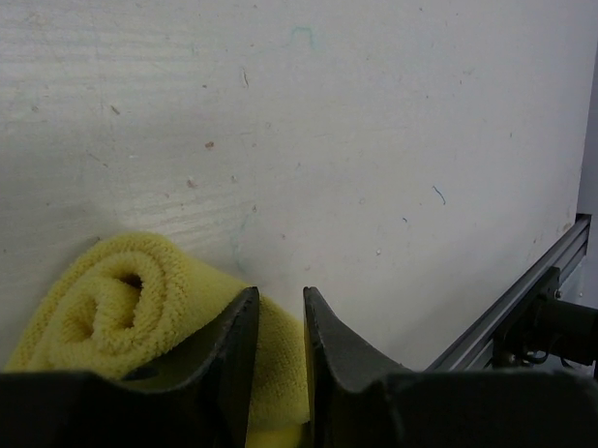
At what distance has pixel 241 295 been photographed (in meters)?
0.132

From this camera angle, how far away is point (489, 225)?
329mm

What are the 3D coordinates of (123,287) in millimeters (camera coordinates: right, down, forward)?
(-49, 18, 104)

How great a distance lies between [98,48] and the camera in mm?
106

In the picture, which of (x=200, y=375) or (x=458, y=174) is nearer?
(x=200, y=375)

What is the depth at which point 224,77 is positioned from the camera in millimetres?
134

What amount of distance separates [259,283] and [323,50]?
10.5 cm

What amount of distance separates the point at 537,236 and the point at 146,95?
466 mm

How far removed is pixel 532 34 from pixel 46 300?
0.412 metres

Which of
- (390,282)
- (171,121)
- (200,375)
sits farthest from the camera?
(390,282)

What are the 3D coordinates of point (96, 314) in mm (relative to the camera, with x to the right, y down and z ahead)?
(-53, 24, 98)

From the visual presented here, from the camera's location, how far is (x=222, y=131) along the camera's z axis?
0.137 meters

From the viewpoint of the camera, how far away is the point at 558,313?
0.406 m

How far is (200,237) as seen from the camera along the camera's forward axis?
0.136 metres

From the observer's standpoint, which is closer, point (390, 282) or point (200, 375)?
point (200, 375)

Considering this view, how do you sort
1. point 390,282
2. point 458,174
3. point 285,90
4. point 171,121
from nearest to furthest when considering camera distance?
point 171,121 < point 285,90 < point 390,282 < point 458,174

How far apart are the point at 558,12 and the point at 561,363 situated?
0.376 m

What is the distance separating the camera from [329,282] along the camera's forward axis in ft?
0.622

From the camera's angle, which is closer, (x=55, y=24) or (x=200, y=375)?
(x=200, y=375)

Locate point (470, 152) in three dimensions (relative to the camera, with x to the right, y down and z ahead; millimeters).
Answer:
(129, -54, 282)

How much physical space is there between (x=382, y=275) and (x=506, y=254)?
0.722 feet

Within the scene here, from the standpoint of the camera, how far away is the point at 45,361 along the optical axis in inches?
3.79
